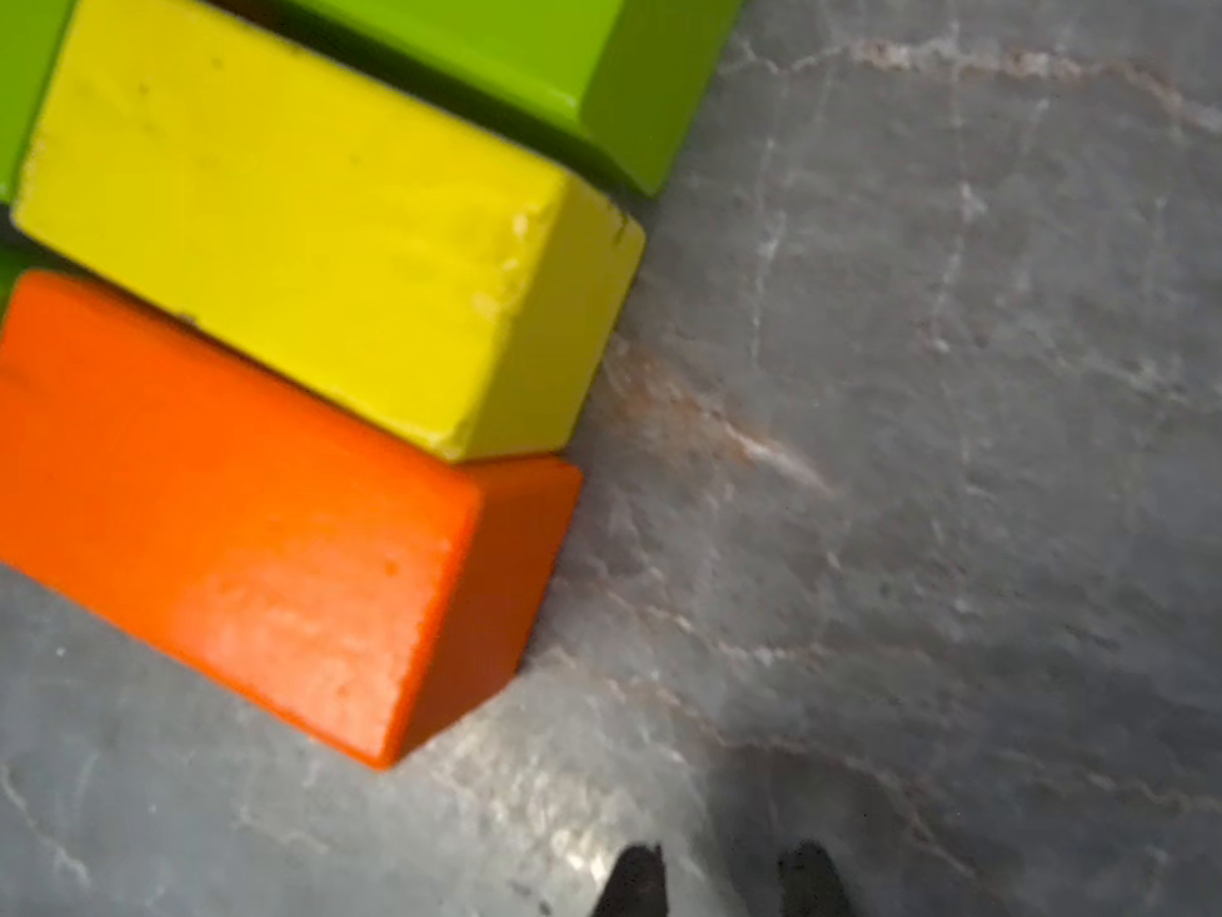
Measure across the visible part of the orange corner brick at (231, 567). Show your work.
Real size ≈ 2.9 cm
Edges: (194, 667), (299, 390)
Apparent size = √((299 − 194)² + (667 − 390)²) = 296 px
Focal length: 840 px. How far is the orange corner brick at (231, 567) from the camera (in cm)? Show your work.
Distance from the camera = focal length × real size / apparent size = 840 × 2.9 / 296 = 8.2 cm
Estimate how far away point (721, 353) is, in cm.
10.8
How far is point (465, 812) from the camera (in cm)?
11.4
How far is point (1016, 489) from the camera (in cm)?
10.2
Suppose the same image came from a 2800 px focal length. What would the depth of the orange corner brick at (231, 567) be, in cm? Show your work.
Distance from the camera = focal length × real size / apparent size = 2800 × 2.9 / 296 = 27.4 cm
